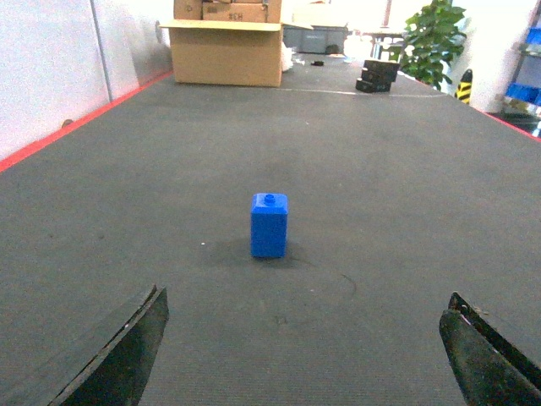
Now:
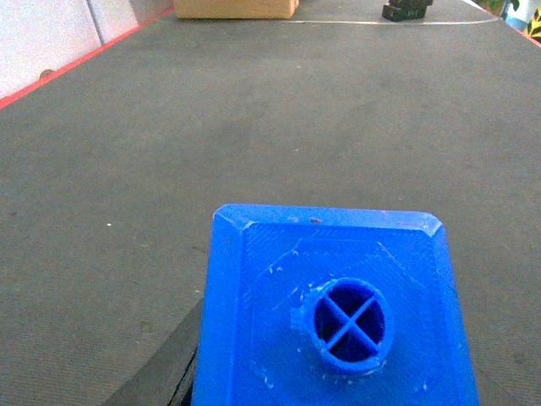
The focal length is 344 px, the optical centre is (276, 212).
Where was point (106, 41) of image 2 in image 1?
[114, 98]
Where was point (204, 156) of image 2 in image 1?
[260, 189]
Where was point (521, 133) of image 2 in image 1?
[506, 173]
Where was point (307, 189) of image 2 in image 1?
[363, 213]
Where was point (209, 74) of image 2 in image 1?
[229, 126]
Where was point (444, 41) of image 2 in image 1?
[416, 108]
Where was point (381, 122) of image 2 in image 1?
[397, 165]
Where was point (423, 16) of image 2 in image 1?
[389, 90]
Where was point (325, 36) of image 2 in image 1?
[317, 101]
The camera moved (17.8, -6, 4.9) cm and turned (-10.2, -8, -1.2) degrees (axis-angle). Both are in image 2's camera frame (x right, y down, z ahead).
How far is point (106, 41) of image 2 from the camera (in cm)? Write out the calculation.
Same point in image 1: (114, 98)
Lens distortion: small
Without the rotation = (114, 98) rotated by (10.2, 8, 1.2) degrees = (163, 31)
Parallax in x = 163 − 106 = 57 px
Pixels from centre = 163 − 276 = -113 px
Depth = (focal length × move right − pixels from centre × move ahead) ÷ parallax = (344 × 17.8 − (-113) × 4.9) ÷ 57 = (6123.2 − (-553.7)) ÷ 57 = 6676.9 ÷ 57 = 117.1 cm
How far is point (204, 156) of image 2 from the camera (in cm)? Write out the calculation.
Same point in image 1: (260, 189)
Lens distortion: small
Without the rotation = (260, 189) rotated by (10.2, 8, 1.2) degrees = (310, 126)
Parallax in x = 310 − 204 = 106 px
Pixels from centre = 310 − 276 = 34 px
Depth = (focal length × move right − pixels from centre × move ahead) ÷ parallax = (344 × 17.8 − 34 × 4.9) ÷ 106 = (6123.2 − 166.6) ÷ 106 = 5956.6 ÷ 106 = 56.2 cm
